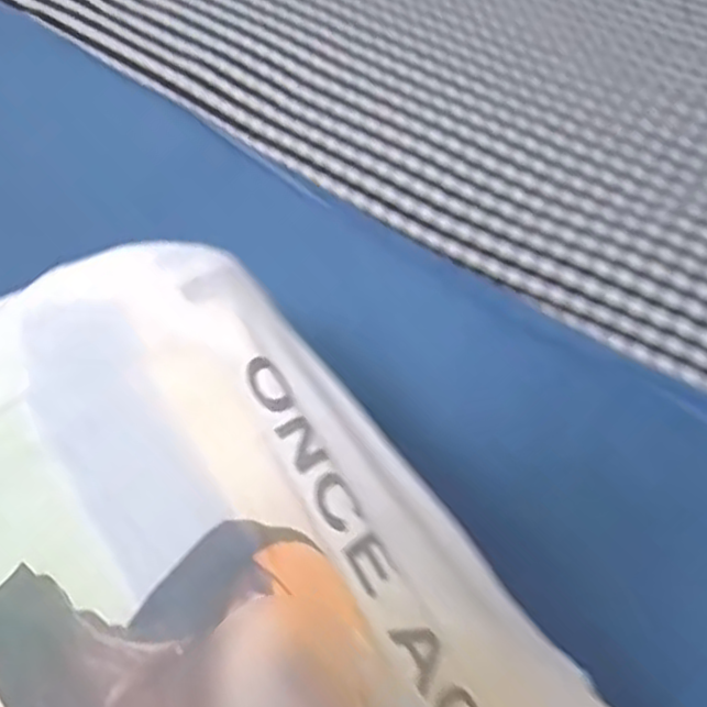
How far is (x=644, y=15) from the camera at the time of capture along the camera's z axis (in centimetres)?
107.0

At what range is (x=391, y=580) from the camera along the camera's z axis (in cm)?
38.2

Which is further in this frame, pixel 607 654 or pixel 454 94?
pixel 454 94

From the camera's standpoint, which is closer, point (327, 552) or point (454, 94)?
point (327, 552)

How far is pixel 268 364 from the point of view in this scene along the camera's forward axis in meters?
0.399

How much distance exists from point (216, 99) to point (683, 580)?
702 mm

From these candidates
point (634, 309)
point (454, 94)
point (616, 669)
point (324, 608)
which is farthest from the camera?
point (454, 94)

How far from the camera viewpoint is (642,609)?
2.367 feet

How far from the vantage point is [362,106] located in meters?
0.944

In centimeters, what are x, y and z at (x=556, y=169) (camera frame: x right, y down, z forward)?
(22.3, -20.5, 91.8)

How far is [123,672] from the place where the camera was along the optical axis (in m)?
0.337

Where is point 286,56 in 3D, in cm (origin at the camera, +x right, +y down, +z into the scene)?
(-8.4, -36.7, 97.2)

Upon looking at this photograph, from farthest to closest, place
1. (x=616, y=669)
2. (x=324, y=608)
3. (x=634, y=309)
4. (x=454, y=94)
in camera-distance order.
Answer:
1. (x=454, y=94)
2. (x=634, y=309)
3. (x=616, y=669)
4. (x=324, y=608)

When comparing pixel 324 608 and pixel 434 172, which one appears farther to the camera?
pixel 434 172

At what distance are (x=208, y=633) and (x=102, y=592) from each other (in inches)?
1.99

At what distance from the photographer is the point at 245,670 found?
1.155ft

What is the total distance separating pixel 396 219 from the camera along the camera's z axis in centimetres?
87.3

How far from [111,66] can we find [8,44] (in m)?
0.125

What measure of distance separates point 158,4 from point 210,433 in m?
0.835

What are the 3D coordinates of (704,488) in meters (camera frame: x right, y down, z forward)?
(0.295, 0.114, 0.730)

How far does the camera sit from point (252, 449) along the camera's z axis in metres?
0.386

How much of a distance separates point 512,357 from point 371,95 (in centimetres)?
37.7

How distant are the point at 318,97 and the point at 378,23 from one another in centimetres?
15.8
